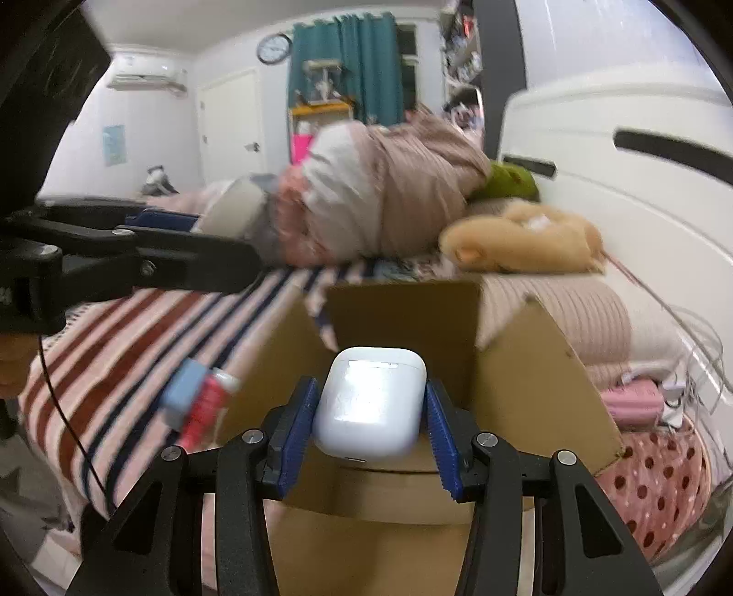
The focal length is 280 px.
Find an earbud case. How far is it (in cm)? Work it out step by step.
Location: (371, 404)
Edges: (320, 396), (422, 410)
Span in the image = sqrt((422 - 320)**2 + (410 - 396)**2) = 103 px
Actual span ~ 4.1 cm
Depth = focal length * actual span / span in the image = 280 * 4.1 / 103 = 11.1 cm
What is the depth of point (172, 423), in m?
0.26
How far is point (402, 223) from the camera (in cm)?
61.8
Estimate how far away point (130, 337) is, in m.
0.45
